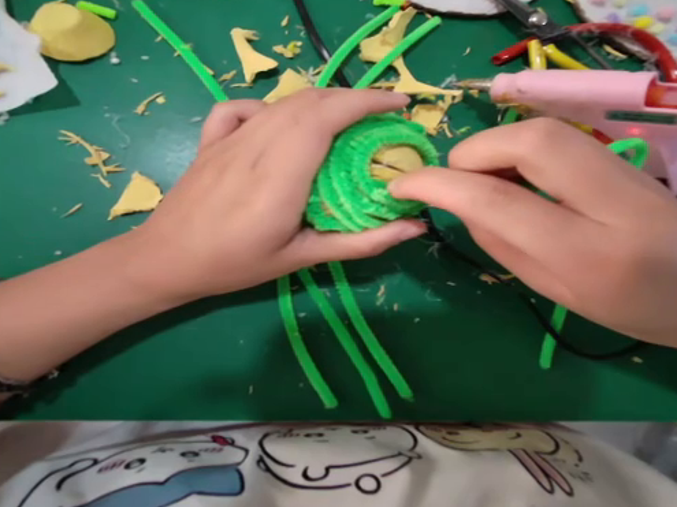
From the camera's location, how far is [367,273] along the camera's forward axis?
233 mm

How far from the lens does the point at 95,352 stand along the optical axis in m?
0.22

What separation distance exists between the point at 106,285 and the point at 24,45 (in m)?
0.17

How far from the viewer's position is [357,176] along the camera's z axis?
0.14 meters

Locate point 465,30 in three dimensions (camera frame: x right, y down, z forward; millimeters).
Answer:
(77, -178, 242)

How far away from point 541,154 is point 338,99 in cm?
6.7

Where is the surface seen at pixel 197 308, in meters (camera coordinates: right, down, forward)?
(-0.067, 0.033, 0.221)

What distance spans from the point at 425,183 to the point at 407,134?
0.130ft

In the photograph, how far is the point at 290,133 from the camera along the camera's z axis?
5.26 inches

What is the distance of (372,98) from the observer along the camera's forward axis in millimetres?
137

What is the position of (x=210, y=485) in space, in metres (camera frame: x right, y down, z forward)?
(-0.044, 0.104, 0.176)

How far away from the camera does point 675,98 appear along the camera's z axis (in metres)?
0.18

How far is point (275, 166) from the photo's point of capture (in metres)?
0.14

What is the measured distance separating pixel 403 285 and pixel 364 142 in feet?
0.40

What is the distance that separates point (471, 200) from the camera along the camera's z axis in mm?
117

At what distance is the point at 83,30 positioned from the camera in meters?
0.20

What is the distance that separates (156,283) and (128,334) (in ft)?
0.24
